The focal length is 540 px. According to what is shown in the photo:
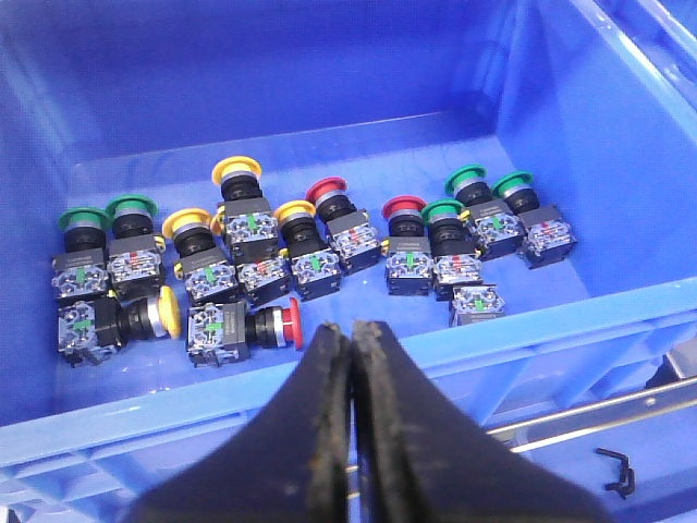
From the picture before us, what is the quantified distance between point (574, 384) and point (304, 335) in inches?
7.25

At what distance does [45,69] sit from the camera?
40.0 cm

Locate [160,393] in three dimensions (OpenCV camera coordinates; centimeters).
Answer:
(-7.3, 6.0, 20.8)

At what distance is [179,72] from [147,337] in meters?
0.209

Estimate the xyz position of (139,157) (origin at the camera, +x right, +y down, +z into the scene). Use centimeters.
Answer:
(-18.8, -7.3, 48.4)

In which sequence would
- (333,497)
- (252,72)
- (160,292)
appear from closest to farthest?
1. (333,497)
2. (160,292)
3. (252,72)

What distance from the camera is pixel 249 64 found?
44.2 centimetres

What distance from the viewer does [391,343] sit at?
0.101m

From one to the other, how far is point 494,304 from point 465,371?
147 millimetres

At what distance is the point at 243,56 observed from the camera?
0.434 metres

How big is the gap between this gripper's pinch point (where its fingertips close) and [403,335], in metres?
0.290

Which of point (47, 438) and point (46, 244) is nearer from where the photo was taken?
point (47, 438)

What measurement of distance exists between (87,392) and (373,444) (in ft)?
1.092

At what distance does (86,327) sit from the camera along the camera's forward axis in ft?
1.170

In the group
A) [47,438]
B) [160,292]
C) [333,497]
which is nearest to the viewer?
[333,497]

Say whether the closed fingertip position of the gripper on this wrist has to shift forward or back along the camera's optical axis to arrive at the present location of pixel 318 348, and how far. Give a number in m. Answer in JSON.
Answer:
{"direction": "back", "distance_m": 0.018}

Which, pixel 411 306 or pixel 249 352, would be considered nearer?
pixel 249 352

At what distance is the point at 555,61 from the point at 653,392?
25.0 cm

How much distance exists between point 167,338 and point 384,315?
0.159 m

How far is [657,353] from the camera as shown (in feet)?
0.965

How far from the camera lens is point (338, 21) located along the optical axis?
1.418 ft

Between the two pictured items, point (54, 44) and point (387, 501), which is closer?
point (387, 501)

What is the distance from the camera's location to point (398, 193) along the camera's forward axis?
0.479 m

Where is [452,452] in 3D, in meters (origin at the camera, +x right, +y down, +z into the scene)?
(0.012, 0.026, 0.065)

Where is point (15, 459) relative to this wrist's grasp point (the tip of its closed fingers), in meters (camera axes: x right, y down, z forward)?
(-0.118, 0.045, 0.075)

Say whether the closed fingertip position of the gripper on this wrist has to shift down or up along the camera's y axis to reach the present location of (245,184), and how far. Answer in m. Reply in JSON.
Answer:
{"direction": "up", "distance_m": 0.074}

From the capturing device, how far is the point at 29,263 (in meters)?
0.357
